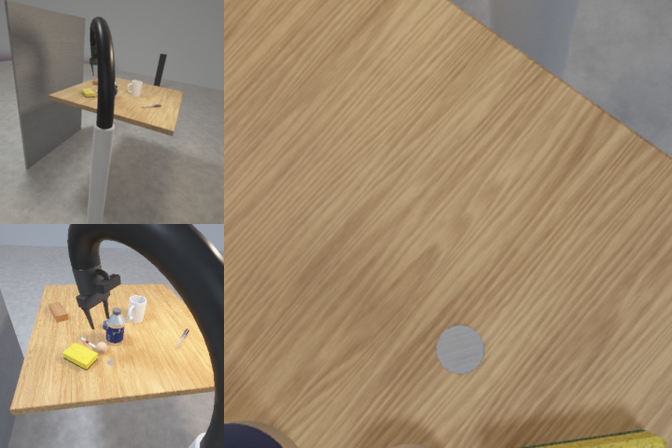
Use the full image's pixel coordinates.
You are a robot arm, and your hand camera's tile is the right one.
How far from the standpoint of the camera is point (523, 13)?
54.4 centimetres

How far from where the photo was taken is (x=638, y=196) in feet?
0.89

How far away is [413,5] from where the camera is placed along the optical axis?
305 millimetres

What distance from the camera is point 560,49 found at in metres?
0.62

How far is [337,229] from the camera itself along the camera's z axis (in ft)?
0.92

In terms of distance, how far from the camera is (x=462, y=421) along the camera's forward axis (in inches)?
9.97

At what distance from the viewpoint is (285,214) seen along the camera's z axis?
11.19 inches

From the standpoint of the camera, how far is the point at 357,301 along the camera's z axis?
270 millimetres
